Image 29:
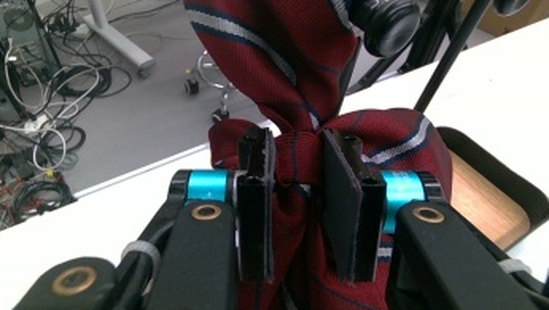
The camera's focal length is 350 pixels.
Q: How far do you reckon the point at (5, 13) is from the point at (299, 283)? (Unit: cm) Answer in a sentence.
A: The distance is about 142.3 cm.
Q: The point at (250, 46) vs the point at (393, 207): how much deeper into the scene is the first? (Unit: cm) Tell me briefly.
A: Around 3.3 cm deeper.
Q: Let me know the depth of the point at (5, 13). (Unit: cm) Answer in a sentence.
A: It's about 108.2 cm away.
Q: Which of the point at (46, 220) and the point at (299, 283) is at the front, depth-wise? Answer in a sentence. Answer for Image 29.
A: The point at (299, 283) is nearer.
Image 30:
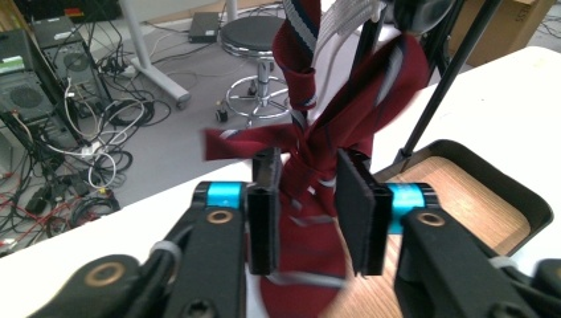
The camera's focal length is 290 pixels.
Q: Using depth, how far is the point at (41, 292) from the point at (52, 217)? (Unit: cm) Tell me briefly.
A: Best guess: 93.8 cm.
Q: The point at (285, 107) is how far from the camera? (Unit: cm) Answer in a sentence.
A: It's 134.4 cm away.
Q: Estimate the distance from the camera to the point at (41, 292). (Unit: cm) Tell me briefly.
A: 19.9 cm.
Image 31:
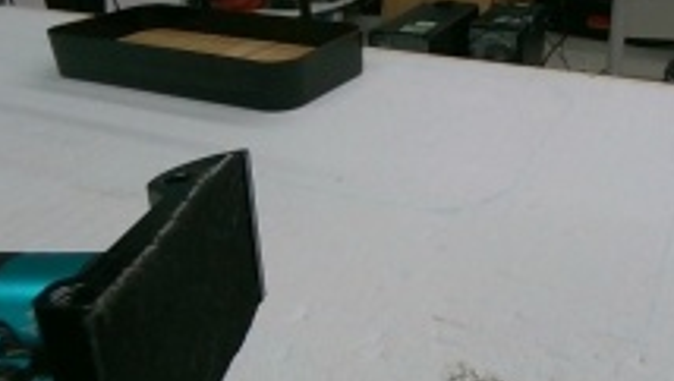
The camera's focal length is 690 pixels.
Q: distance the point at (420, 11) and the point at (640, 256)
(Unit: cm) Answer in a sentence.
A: It's about 167.7 cm.
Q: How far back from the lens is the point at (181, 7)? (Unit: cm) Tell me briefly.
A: About 53.7 cm from the camera.
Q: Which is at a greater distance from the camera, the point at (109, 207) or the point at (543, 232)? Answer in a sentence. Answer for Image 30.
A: It's the point at (109, 207).
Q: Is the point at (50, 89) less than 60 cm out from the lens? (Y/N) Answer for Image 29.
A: N
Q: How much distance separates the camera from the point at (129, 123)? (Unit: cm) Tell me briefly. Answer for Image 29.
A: Depth: 120.8 cm.
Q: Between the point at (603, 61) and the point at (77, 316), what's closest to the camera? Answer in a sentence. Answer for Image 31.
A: The point at (77, 316) is in front.
